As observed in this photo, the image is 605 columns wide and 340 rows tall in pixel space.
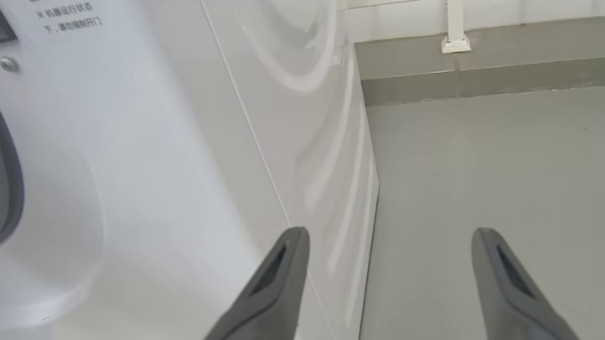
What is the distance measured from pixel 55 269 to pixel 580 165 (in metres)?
0.83

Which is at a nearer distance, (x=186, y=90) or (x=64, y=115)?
(x=186, y=90)

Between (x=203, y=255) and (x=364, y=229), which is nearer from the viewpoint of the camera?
(x=203, y=255)

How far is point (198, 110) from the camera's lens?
0.778 ft

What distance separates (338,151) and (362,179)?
0.16 metres

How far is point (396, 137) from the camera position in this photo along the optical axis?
974 millimetres

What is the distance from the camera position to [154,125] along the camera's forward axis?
0.776 ft

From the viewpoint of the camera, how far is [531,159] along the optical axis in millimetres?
782

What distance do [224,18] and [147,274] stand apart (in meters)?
0.19

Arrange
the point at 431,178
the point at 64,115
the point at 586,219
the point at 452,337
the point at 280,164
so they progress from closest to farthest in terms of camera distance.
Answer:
the point at 64,115 → the point at 280,164 → the point at 452,337 → the point at 586,219 → the point at 431,178

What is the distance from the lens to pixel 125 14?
204mm

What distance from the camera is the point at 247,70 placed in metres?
0.29

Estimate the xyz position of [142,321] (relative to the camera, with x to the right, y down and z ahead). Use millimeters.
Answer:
(-138, 133, 374)

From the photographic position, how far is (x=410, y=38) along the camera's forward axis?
124.8 cm

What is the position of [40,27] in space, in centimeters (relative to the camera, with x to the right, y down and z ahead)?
(-11.9, -6.5, 21.7)

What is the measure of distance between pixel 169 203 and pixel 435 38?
113.2 centimetres

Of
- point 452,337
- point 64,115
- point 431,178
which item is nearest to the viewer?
point 64,115

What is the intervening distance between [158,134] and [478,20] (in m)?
1.24

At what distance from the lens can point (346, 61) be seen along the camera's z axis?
0.62m

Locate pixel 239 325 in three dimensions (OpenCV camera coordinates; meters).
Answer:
(-0.012, 0.029, 0.078)

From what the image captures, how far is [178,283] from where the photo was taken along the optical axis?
0.33 meters

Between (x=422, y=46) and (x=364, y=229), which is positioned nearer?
(x=364, y=229)

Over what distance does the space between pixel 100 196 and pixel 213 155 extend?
88 mm
